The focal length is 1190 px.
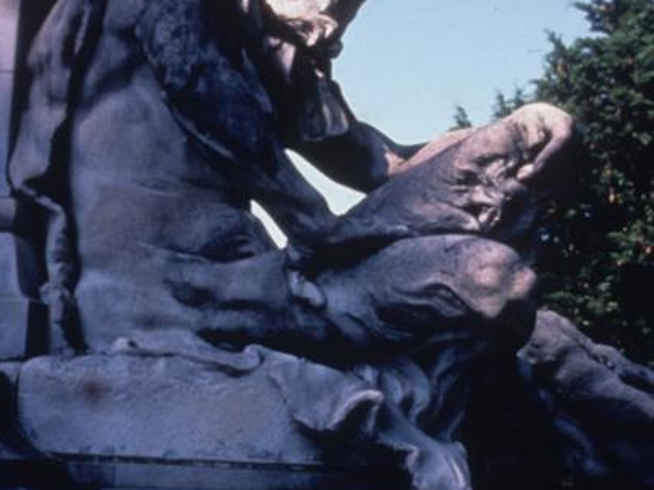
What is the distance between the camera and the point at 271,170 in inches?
120

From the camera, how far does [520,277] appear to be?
111 inches

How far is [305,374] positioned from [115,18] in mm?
1129

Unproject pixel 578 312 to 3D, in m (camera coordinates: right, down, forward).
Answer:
(3.96, 1.07, 18.74)

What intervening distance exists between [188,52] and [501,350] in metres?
1.08

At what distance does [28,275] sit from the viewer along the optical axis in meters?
2.99

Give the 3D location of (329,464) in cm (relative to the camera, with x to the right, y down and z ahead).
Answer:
(1, 47, 259)

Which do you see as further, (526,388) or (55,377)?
(526,388)

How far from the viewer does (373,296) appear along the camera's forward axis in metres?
2.92

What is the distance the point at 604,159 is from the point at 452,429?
58.2 feet

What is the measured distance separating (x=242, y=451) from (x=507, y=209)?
982 millimetres

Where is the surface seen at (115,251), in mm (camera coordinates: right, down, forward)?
(-540, 16, 3061)

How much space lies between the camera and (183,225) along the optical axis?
3.07 m

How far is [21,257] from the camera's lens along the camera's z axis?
9.86ft

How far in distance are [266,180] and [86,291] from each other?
0.54 m

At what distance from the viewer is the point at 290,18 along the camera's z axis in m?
3.60

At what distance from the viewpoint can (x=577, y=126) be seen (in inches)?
125

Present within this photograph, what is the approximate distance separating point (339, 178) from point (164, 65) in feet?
3.66

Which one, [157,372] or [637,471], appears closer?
[157,372]

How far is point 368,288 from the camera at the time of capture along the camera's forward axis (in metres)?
2.93
